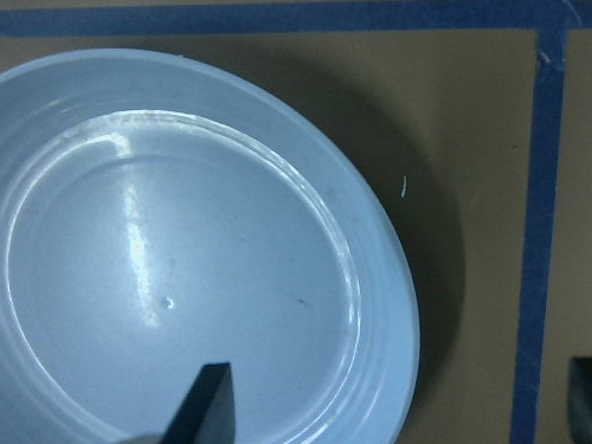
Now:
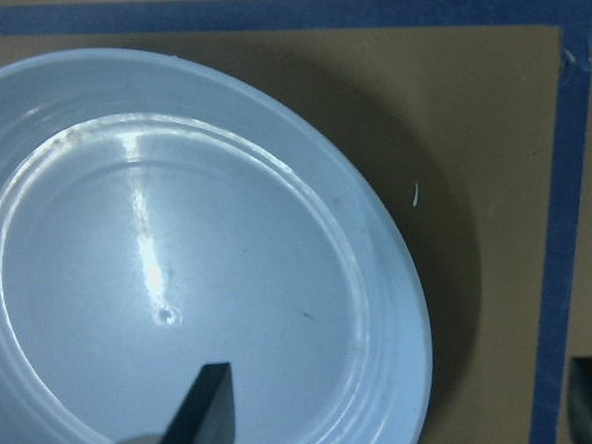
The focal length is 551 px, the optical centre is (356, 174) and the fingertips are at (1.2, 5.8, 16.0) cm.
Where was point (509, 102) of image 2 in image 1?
[490, 99]
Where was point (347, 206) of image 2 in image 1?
[340, 197]
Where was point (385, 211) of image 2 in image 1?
[377, 201]
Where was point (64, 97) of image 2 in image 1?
[72, 96]
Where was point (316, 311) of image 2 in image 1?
[310, 298]
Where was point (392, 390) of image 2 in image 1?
[382, 370]
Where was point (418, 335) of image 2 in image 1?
[407, 317]
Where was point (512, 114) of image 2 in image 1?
[492, 110]
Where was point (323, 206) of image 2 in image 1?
[318, 197]
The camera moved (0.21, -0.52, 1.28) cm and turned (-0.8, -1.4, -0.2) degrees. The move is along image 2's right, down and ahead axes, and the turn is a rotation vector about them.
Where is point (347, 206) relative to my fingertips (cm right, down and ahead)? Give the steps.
Match in image 1: (340, 197)
Lens distortion: small
With the camera's turn undone = (340, 197) rotated by (0.8, 1.4, 0.2) degrees = (353, 189)
Parallax in y = 189 - 206 = -17 px
Pixels from centre = 189 - 174 = 15 px
Depth = (focal length * move down - pixels from centre * move ahead) / parallax = (551 * (-0.52) - 15 * 1.28) / (-17) = (-286.52 - 19.2) / (-17) = -305.72 / (-17) = 18.0 cm
Right of the camera = (x - centre x) * depth / focal length = (347 - 356) * 18.0 / 551 = -0.3 cm
Down from the camera = (y - centre y) * depth / focal length = (206 - 174) * 18.0 / 551 = 1.0 cm
From the fingertips = (right, down, depth) - fingertips = (-0.3, 1.0, 18.0) - (1.2, 5.8, 16.0) = (-1.5, -4.8, 2.0) cm
Between the fingers? no
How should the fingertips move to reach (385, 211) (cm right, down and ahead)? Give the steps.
Match in image 1: (377, 201)
Lens distortion: small
With the camera's turn undone = (377, 201) rotated by (0.8, 1.4, 0.2) degrees = (390, 193)
Parallax in y = 193 - 211 = -18 px
Pixels from centre = 193 - 174 = 19 px
Depth = (focal length * move down - pixels from centre * move ahead) / parallax = (551 * (-0.52) - 19 * 1.28) / (-18) = (-286.52 - 24.32) / (-18) = -310.84 / (-18) = 17.3 cm
Right of the camera = (x - centre x) * depth / focal length = (385 - 356) * 17.3 / 551 = 0.9 cm
Down from the camera = (y - centre y) * depth / focal length = (211 - 174) * 17.3 / 551 = 1.2 cm
From the fingertips = (right, down, depth) - fingertips = (0.9, 1.2, 17.3) - (1.2, 5.8, 16.0) = (-0.3, -4.6, 1.3) cm
Between the fingers? no
